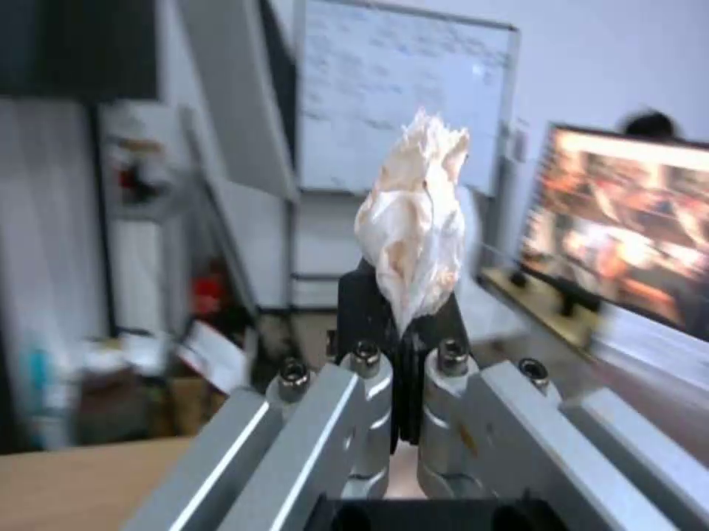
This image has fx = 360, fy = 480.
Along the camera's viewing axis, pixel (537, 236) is 113 cm out.
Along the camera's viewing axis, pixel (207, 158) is 250 cm out.
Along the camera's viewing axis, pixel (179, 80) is 233 cm out.
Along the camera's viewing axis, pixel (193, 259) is 231 cm out.
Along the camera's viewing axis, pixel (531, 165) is 291 cm out.
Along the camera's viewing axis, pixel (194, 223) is 229 cm out.
